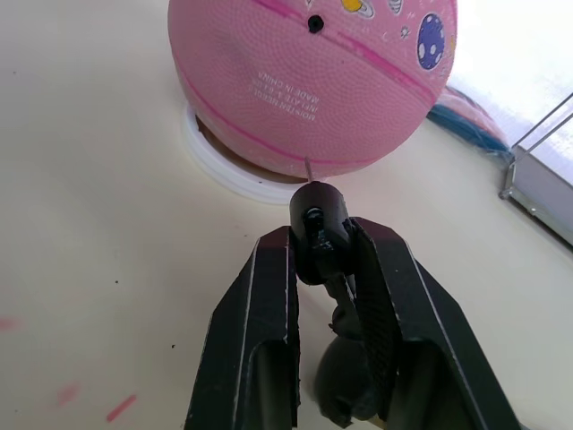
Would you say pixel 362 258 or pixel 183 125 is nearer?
pixel 362 258

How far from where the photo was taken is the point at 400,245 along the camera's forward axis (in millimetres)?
77

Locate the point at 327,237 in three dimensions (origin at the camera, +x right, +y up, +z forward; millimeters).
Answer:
(10, -7, 87)

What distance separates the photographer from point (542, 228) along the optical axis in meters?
0.481

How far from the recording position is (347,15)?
144 millimetres

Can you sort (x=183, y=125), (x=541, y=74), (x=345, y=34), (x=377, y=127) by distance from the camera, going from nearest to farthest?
1. (x=345, y=34)
2. (x=377, y=127)
3. (x=183, y=125)
4. (x=541, y=74)

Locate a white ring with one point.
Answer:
(223, 160)

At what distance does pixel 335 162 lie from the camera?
19.5cm

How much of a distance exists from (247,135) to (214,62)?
38mm

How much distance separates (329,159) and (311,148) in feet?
0.048

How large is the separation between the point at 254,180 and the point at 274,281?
17.3 centimetres

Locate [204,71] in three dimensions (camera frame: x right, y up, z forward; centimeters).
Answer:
(-4.0, 6.7, 17.0)

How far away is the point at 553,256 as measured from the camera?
1.438 feet

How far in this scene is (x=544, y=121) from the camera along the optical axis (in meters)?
0.607

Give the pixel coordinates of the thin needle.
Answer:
(309, 170)

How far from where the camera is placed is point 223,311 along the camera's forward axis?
0.217ft

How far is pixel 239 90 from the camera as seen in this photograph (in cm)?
16.7

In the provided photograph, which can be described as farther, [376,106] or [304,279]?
[376,106]

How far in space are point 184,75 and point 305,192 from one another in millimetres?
117
